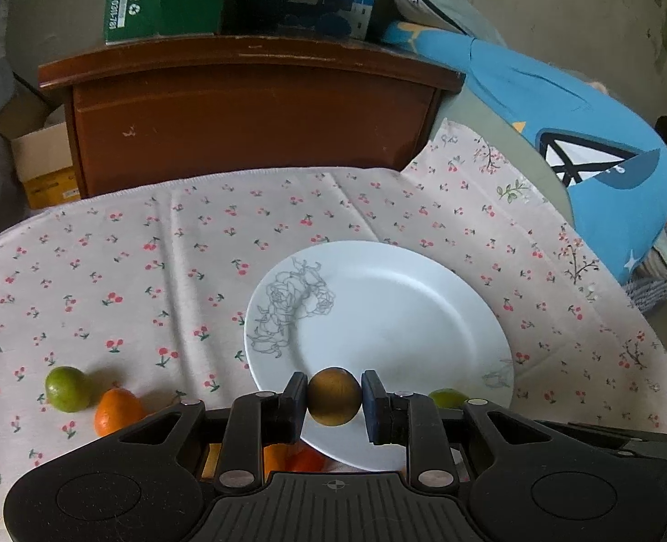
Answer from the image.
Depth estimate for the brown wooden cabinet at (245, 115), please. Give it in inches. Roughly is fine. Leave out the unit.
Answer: 13
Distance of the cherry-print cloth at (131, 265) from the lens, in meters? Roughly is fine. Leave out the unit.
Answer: 0.25
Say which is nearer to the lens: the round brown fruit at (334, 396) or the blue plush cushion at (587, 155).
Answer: round brown fruit
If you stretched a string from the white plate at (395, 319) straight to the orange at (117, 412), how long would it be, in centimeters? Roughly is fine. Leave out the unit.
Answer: 20
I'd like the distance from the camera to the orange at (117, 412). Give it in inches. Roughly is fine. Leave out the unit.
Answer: 6
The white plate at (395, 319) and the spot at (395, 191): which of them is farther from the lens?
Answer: spot at (395, 191)
